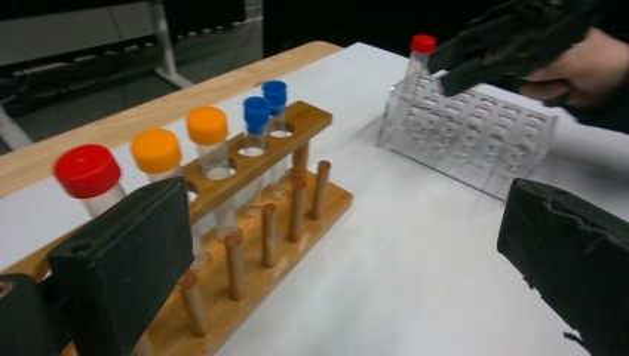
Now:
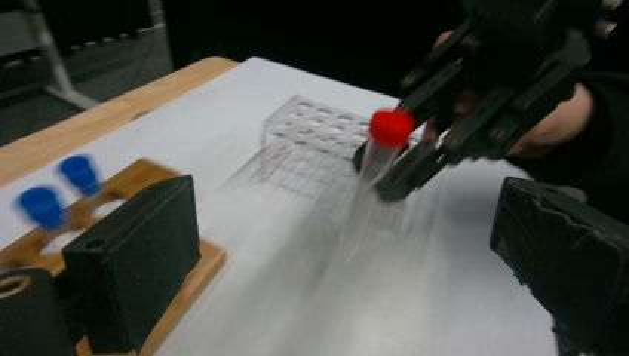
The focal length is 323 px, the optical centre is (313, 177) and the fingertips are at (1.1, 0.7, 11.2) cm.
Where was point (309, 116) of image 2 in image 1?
[431, 88]
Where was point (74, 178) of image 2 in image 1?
[273, 97]
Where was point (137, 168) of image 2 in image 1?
[297, 107]
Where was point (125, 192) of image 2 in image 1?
[291, 123]
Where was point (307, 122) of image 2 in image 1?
[431, 93]
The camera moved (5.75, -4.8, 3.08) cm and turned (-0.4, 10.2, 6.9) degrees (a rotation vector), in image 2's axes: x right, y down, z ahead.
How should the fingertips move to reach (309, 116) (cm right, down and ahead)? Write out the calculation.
Same point in image 1: (431, 88)
Lens distortion: small
Corrected for the turn = (431, 88) rotated by (0.4, -10.2, -6.9) degrees = (359, 80)
Shift in x = 359 − 309 = 50 px
Pixels from centre = 359 − 313 = 46 px
Depth = (focal length × move right − pixels from centre × move ahead) ÷ shift = (323 × 5.75 − 46 × 3.08) ÷ 50 = (1857.25 − 141.68) ÷ 50 = 1715.57 ÷ 50 = 34.3 cm
Right of the camera = (x − centre x) × depth ÷ focal length = (309 − 313) × 34.3 ÷ 323 = -0.4 cm
Down from the camera = (y − centre y) × depth ÷ focal length = (116 − 177) × 34.3 ÷ 323 = -6.5 cm
From the fingertips = (right, down, depth) − fingertips = (-0.4, -6.5, 34.3) − (1.1, 0.7, 11.2) = (-1.5, -7.2, 23.1) cm
Between the fingers? no
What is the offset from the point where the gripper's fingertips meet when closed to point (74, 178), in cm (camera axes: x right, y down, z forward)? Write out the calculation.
Same point in image 1: (273, 97)
Lens distortion: small
Corrected for the turn = (273, 97) rotated by (0.4, -10.2, -6.9) degrees = (203, 100)
Shift in x = 203 − 74 = 129 px
Pixels from centre = 203 − 313 = -110 px
Depth = (focal length × move right − pixels from centre × move ahead) ÷ shift = (323 × 5.75 − (-110) × 3.08) ÷ 129 = (1857.25 − (-338.8)) ÷ 129 = 2196.05 ÷ 129 = 17.0 cm
Right of the camera ≈ -12.7 cm
Down from the camera ≈ 0.1 cm
From the fingertips = (right, down, depth) − fingertips = (-12.7, 0.1, 17.0) − (1.1, 0.7, 11.2) = (-13.8, -0.6, 5.8) cm
Between the fingers? no
